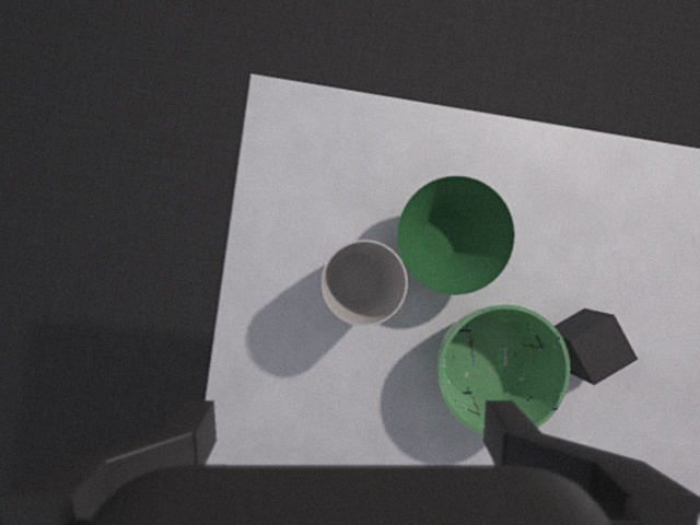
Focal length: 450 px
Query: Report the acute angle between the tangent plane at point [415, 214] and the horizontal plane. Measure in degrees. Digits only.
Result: 56
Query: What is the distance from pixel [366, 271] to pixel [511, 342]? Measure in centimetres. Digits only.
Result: 20.8
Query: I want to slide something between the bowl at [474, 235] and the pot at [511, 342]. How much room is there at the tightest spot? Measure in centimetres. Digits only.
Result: 2.1
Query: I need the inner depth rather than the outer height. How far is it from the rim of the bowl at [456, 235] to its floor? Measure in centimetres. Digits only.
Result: 6.5
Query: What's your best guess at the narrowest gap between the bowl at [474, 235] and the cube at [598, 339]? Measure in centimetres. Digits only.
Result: 11.6
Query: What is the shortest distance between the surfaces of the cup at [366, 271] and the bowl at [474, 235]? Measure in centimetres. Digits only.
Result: 0.7
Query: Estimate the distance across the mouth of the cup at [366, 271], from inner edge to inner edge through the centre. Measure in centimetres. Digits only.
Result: 8.6
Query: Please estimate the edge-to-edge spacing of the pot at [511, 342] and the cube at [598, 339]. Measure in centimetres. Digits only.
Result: 1.3
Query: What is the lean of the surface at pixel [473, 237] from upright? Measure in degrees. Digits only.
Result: 37
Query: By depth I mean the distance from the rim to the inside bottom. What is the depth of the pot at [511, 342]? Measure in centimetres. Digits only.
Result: 6.8
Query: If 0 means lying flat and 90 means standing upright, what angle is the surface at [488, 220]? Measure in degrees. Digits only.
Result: 57
